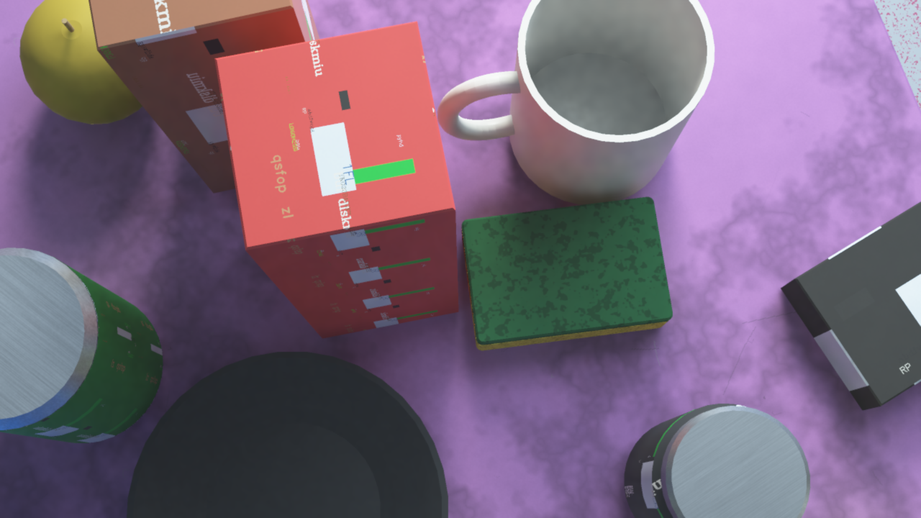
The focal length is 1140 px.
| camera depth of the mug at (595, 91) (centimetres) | 58.5 |
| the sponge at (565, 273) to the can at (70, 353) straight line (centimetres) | 22.6 |
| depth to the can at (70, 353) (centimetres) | 45.1 |
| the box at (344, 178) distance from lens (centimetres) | 36.9 |
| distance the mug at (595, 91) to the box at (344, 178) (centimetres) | 24.9 |
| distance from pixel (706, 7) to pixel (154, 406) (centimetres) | 34.9 |
